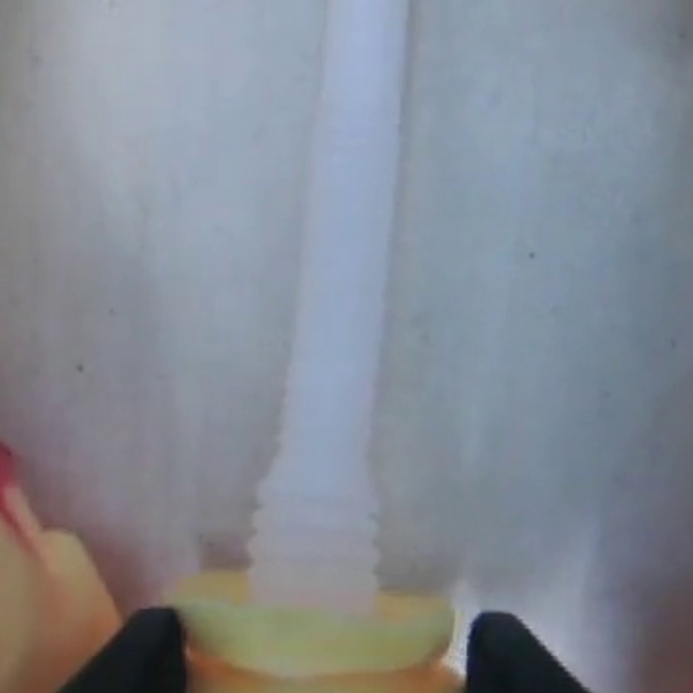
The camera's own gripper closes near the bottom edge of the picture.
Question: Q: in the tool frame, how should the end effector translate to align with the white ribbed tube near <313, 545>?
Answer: 0.3cm left, 1.2cm up.

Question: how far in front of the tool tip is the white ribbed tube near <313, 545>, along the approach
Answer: 1.3cm.

